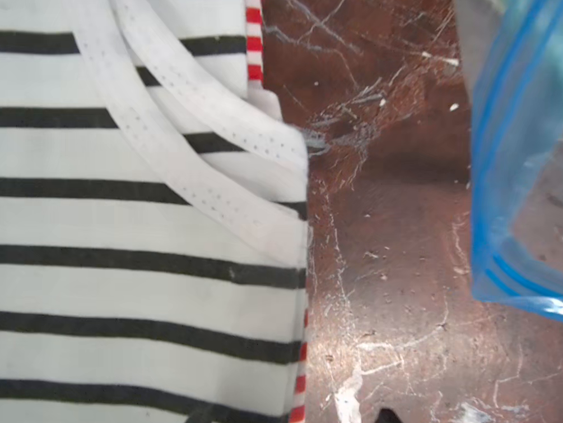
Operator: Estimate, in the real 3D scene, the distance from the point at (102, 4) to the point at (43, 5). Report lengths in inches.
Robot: 0.6 in
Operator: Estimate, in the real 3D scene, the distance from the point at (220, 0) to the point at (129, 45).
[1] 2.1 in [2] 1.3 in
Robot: 2
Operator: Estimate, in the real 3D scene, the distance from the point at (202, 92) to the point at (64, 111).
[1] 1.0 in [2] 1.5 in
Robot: 2
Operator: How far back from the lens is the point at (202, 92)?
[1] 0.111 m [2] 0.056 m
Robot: 1
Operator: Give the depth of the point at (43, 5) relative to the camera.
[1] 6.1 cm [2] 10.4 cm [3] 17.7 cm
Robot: 2
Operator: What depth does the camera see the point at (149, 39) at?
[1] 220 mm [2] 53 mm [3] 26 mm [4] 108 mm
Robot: 4
